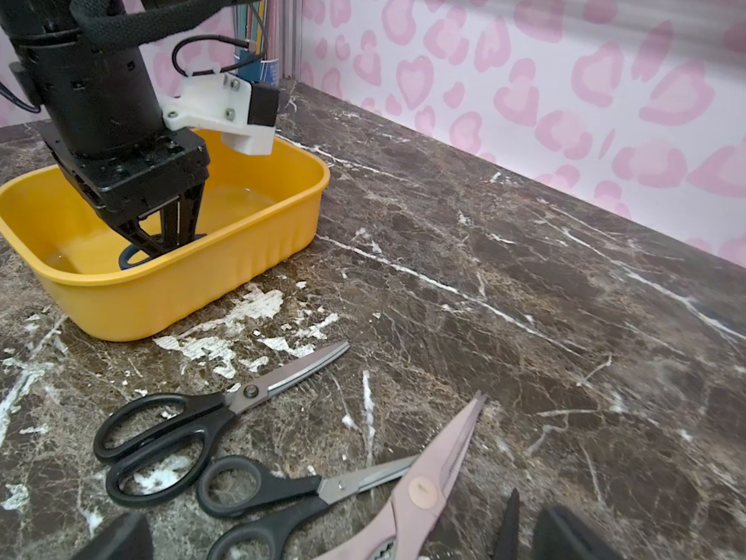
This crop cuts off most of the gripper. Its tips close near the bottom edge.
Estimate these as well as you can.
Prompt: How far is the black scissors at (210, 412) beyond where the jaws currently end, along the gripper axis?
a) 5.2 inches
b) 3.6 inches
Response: a)

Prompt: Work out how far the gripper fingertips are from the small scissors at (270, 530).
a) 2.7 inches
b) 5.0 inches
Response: b)

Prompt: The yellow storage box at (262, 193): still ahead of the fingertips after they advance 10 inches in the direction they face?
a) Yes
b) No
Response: a)

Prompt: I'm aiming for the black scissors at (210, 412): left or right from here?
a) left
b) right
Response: a)

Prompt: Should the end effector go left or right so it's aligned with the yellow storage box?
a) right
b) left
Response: b)

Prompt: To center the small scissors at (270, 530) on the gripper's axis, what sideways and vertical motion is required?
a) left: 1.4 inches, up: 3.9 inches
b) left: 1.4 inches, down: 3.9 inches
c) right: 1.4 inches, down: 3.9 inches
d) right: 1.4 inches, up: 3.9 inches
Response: b)

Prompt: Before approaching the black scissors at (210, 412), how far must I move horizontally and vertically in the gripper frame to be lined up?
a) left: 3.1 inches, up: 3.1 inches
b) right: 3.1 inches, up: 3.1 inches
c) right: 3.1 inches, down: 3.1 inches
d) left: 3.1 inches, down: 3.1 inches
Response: d)

